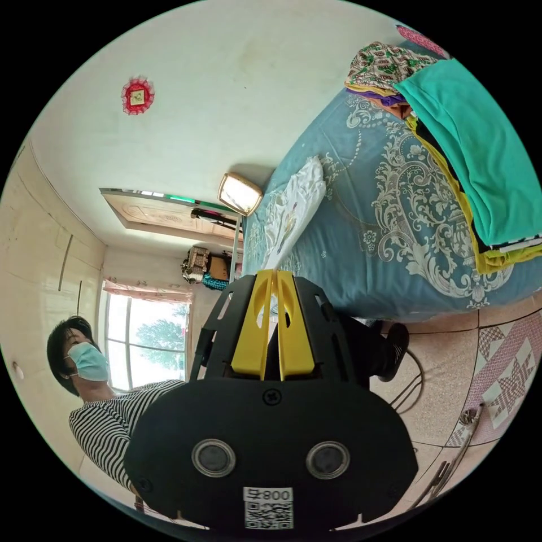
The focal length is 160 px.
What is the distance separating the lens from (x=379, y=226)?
0.357m

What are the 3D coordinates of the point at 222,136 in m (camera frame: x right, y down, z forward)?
(-0.349, -0.967, 0.818)

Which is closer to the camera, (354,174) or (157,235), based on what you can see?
(354,174)

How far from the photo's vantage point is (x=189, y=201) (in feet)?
5.056

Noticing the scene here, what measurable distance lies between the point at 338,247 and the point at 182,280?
362.3 centimetres

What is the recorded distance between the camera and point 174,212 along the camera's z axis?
1687 millimetres

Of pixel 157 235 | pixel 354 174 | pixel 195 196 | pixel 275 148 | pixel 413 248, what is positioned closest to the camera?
pixel 413 248

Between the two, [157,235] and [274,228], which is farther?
[157,235]

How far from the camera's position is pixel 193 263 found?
267.3 centimetres

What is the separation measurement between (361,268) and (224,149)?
4.024 feet

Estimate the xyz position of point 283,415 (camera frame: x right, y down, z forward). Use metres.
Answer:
(0.004, 0.046, 0.040)

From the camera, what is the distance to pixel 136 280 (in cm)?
280.4

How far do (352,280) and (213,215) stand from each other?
67.48 inches

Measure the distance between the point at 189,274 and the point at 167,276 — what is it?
100.2 centimetres

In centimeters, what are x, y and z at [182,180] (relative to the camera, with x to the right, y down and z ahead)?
(-87.7, -91.5, 122.1)

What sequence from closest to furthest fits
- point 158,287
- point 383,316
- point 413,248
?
point 413,248 < point 383,316 < point 158,287

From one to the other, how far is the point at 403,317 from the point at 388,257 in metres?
0.159

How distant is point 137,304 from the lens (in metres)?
2.908

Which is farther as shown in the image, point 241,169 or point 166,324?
point 166,324

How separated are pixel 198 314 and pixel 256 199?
300.0cm

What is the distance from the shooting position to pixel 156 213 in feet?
5.589

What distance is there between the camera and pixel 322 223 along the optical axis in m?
0.577

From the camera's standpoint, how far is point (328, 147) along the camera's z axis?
56.1 cm
